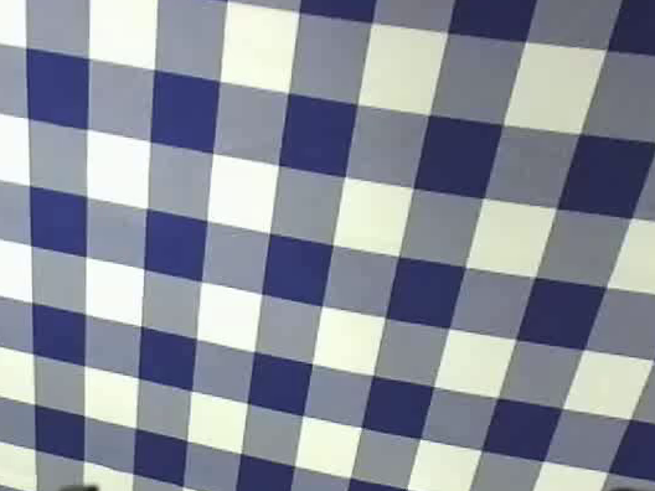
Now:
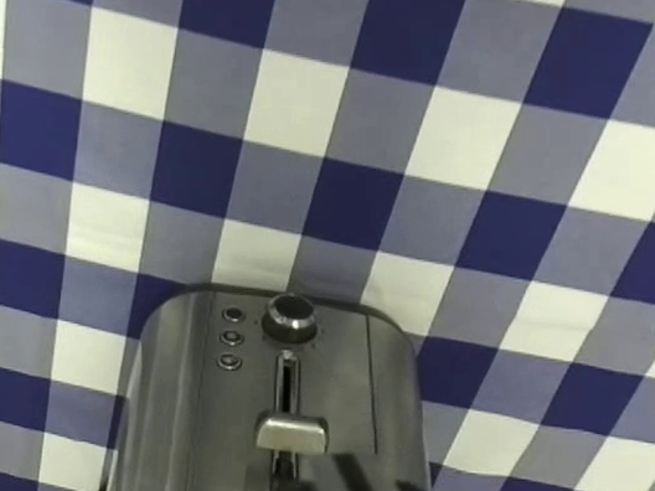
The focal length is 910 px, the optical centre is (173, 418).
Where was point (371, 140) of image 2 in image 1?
[381, 469]
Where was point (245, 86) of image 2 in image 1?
[293, 437]
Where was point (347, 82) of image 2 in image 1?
[361, 436]
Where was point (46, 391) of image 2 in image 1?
out of view
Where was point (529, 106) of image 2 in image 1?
[486, 452]
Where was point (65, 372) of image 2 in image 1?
out of view
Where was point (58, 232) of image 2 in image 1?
out of view
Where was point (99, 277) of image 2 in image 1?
out of view
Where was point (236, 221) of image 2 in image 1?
out of view
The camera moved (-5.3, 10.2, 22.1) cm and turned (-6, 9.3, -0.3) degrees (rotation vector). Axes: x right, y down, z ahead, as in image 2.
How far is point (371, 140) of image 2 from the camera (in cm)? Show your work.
In image 1: (381, 469)
Lens distortion: small
Without the rotation = (381, 469) rotated by (6, -9.3, 0.3) degrees = (230, 374)
Shift in y = 374 − 140 = 234 px
Pixels from centre = 374 − 418 = -44 px
Depth = (focal length × move down − pixels from centre × move ahead) ÷ shift = (910 × 10.2 − (-44) × 22.1) ÷ 234 = (9282 − (-972.4)) ÷ 234 = 10254.4 ÷ 234 = 43.8 cm
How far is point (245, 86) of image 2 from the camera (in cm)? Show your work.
In image 1: (293, 437)
Lens distortion: small
Without the rotation = (293, 437) rotated by (6, -9.3, 0.3) degrees = (145, 342)
Shift in y = 342 − 86 = 256 px
Pixels from centre = 342 − 418 = -76 px
Depth = (focal length × move down − pixels from centre × move ahead) ÷ shift = (910 × 10.2 − (-76) × 22.1) ÷ 256 = (9282 − (-1679.6)) ÷ 256 = 10961.6 ÷ 256 = 42.8 cm
